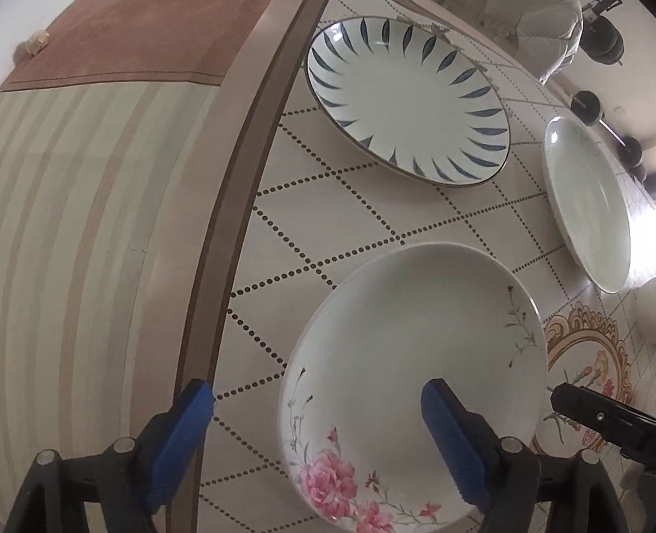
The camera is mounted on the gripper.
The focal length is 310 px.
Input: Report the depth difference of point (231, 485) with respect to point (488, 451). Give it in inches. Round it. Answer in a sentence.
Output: The depth gap between point (488, 451) and the farther point (231, 485) is 4 inches.
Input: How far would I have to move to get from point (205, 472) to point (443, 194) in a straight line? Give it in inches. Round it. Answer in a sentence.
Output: The segment joining point (205, 472) and point (443, 194) has a length of 10 inches.
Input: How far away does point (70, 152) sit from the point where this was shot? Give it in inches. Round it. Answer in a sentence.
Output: The camera sees point (70, 152) at a depth of 6 inches.
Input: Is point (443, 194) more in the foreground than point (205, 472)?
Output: No.
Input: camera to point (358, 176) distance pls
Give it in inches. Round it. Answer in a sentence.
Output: The estimated depth of point (358, 176) from the camera is 8 inches.
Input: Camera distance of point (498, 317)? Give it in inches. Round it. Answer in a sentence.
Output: The image puts point (498, 317) at a depth of 7 inches.
